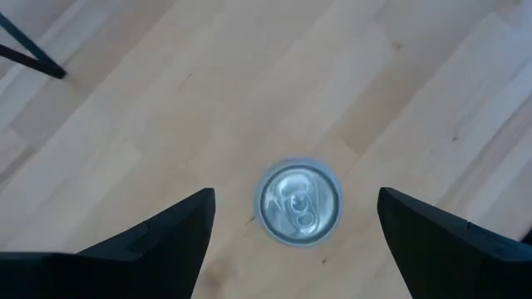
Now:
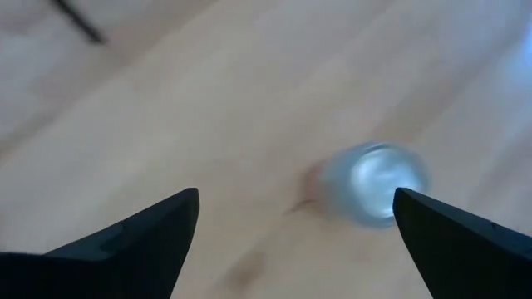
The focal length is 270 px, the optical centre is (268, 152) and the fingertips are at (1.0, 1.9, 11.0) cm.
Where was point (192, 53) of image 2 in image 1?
[146, 73]
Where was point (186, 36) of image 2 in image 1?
[139, 56]
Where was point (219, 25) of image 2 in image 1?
[168, 39]
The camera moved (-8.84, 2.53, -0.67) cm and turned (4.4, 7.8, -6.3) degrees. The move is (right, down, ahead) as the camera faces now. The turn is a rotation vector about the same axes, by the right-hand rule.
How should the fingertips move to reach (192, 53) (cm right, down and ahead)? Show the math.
In image 1: (146, 73)
Lens distortion: small
Corrected for the turn = (146, 73) rotated by (-4.4, -7.8, 6.3) degrees = (111, 75)
Parallax in x = 111 - 192 = -81 px
Pixels from centre = 111 - 268 = -157 px
Depth = (focal length * move right - pixels from centre * move ahead) / parallax = (270 * (-8.84) - (-157) * (-0.67)) / (-81) = (-2386.8 - 105.19) / (-81) = -2491.99 / (-81) = 30.8 cm
Right of the camera = (x - centre x) * depth / focal length = (192 - 268) * 30.8 / 270 = -8.7 cm
Down from the camera = (y - centre y) * depth / focal length = (53 - 152) * 30.8 / 270 = -11.3 cm
Offset = (right, down, depth) - fingertips = (-8.7, -11.3, 30.8) - (1.0, 1.9, 11.0) = (-9.7, -13.2, 19.8) cm
Would closing now pinch that exact spot? no
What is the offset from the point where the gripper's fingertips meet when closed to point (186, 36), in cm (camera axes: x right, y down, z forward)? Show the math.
In image 1: (139, 56)
Lens distortion: small
Corrected for the turn = (139, 56) rotated by (-4.4, -7.8, 6.3) degrees = (106, 56)
Parallax in x = 106 - 186 = -80 px
Pixels from centre = 106 - 268 = -162 px
Depth = (focal length * move right - pixels from centre * move ahead) / parallax = (270 * (-8.84) - (-162) * (-0.67)) / (-80) = (-2386.8 - 108.54) / (-80) = -2495.34 / (-80) = 31.2 cm
Right of the camera: about -9.5 cm
Down from the camera: about -13.6 cm
Offset = (right, down, depth) - fingertips = (-9.5, -13.6, 31.2) - (1.0, 1.9, 11.0) = (-10.5, -15.5, 20.2) cm
Would closing now pinch that exact spot? no
